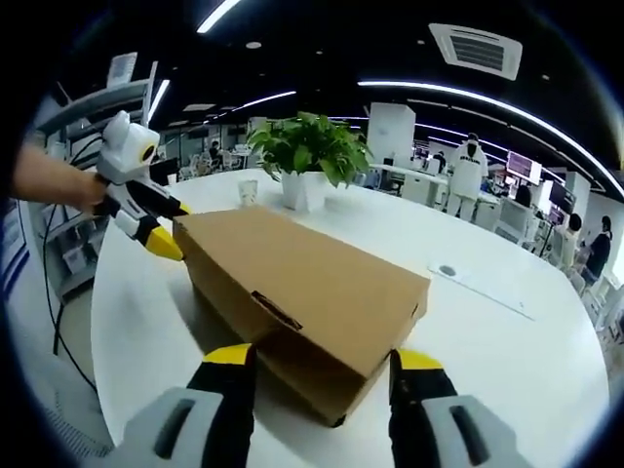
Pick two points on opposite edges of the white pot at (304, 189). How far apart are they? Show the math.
True size ≈ 13.6 cm
Opposite edges: (283, 191), (326, 191)
Size in pixels = 326 - 283 = 43 px
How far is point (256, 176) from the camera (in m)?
1.200
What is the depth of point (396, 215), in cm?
68.5
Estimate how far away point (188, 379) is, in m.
0.153
